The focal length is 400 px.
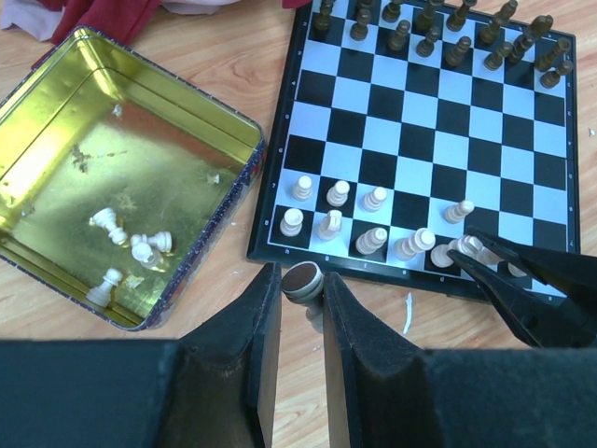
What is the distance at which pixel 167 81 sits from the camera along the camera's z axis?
0.310 m

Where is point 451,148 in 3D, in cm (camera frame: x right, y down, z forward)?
(13.5, -6.6, 35.3)

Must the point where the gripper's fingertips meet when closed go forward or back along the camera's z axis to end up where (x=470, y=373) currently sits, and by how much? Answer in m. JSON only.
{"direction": "back", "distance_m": 0.117}

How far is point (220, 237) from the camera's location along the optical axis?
33.0cm

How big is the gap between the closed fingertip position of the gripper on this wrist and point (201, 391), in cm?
10.9

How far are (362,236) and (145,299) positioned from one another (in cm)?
17.3

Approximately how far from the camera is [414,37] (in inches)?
14.89

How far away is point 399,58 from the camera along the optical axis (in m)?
0.371

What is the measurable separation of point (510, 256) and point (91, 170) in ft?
1.043

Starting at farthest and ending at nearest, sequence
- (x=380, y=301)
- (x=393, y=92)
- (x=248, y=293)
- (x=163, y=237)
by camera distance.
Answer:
(x=393, y=92) → (x=380, y=301) → (x=163, y=237) → (x=248, y=293)

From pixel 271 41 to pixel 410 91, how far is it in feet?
0.454

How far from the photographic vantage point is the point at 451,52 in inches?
14.46

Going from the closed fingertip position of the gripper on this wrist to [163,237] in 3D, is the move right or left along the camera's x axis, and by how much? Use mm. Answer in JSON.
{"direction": "left", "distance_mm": 103}

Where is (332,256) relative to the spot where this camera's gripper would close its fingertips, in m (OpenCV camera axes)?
(0.025, 0.005, 0.169)

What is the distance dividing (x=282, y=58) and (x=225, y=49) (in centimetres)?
5.3

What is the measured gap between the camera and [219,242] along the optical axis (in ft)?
1.079

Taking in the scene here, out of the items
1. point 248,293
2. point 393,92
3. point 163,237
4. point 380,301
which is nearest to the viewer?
point 248,293

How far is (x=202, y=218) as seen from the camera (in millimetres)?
327

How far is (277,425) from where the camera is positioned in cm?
29.8

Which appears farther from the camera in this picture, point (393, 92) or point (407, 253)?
point (393, 92)

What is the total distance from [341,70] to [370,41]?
43 mm

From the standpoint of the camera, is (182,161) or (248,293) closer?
(248,293)

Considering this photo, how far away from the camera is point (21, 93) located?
28.9 cm

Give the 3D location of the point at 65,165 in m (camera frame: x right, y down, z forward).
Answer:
(-0.188, -0.047, 0.326)

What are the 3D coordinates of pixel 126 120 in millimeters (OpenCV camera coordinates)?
(-145, -87, 341)

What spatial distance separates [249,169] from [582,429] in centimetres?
28.2

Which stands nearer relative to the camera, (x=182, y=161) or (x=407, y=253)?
(x=407, y=253)
